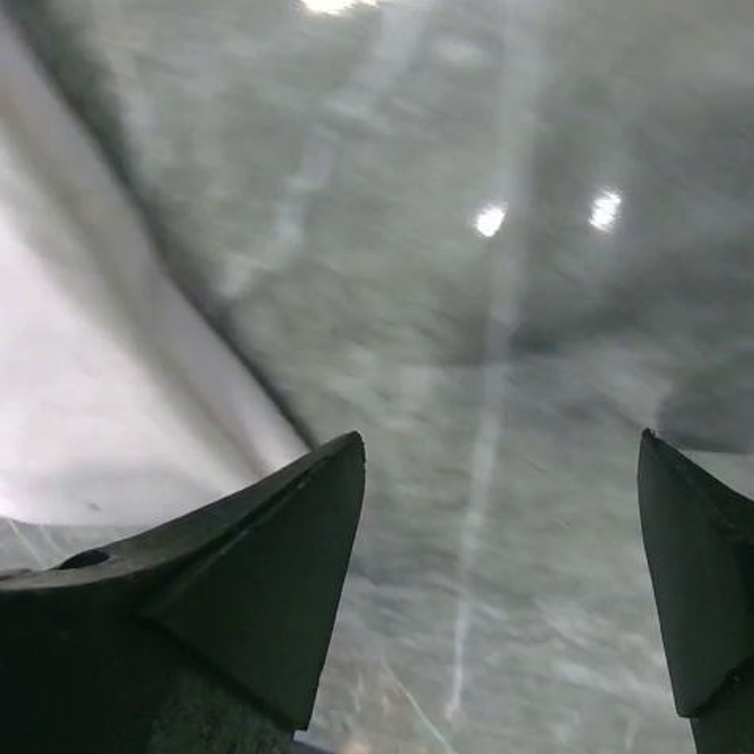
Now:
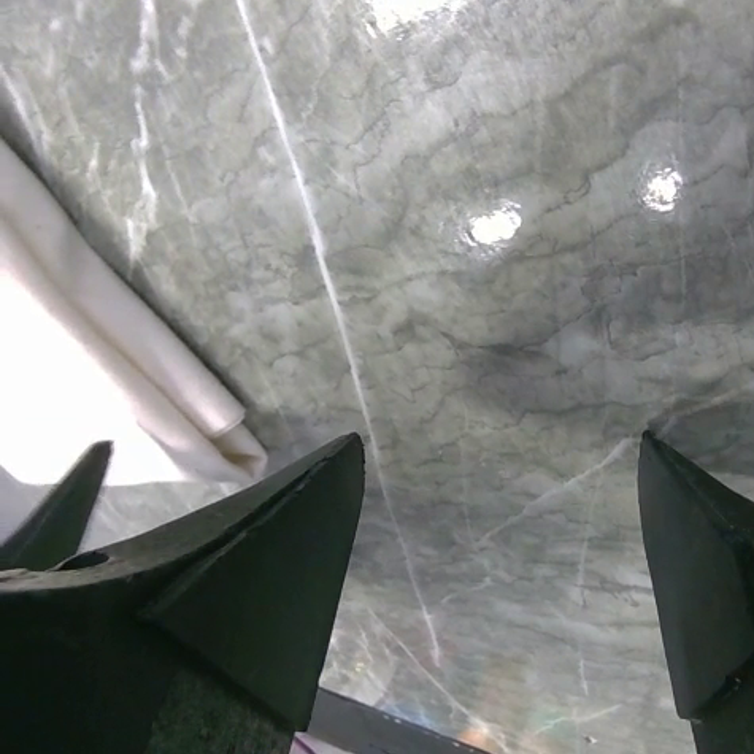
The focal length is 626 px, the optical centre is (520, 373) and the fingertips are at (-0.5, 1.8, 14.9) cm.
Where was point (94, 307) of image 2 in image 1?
[173, 345]
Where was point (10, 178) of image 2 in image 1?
[104, 198]
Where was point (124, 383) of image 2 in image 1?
[191, 428]
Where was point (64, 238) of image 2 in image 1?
[148, 266]
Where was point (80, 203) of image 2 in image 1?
[173, 229]
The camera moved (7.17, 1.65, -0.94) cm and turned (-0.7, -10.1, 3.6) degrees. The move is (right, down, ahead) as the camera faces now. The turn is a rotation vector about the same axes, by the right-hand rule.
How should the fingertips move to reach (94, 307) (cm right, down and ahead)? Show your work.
In image 1: (173, 345)
Lens distortion: small
Corrected for the turn = (173, 345) rotated by (0.7, 10.1, -3.6) degrees = (304, 357)
Shift in x = 304 − 94 = 210 px
Pixels from centre = 304 − 520 = -216 px
Depth = (focal length × move right − pixels from centre × move ahead) / shift = (626 × 7.17 − (-216) × (-0.94)) / 210 = (4488.42 − 203.04) / 210 = 4285.38 / 210 = 20.4 cm
Right of the camera ≈ -14.1 cm
Down from the camera ≈ -2.2 cm
From the fingertips = (right, down, depth) − fingertips = (-14.1, -2.2, 20.4) − (-0.5, 1.8, 14.9) = (-13.6, -4.0, 5.5) cm
Would closing now pinch that exact spot? no
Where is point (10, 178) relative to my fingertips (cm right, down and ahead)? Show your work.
In image 1: (104, 198)
Lens distortion: small
Corrected for the turn = (104, 198) rotated by (0.7, 10.1, -3.6) degrees = (238, 227)
Shift in x = 238 − 10 = 228 px
Pixels from centre = 238 − 520 = -282 px
Depth = (focal length × move right − pixels from centre × move ahead) / shift = (626 × 7.17 − (-282) × (-0.94)) / 228 = (4488.42 − 265.08) / 228 = 4223.34 / 228 = 18.5 cm
Right of the camera ≈ -15.3 cm
Down from the camera ≈ -5.8 cm
From the fingertips = (right, down, depth) − fingertips = (-15.3, -5.8, 18.5) − (-0.5, 1.8, 14.9) = (-14.8, -7.6, 3.6) cm
Would closing now pinch that exact spot? no
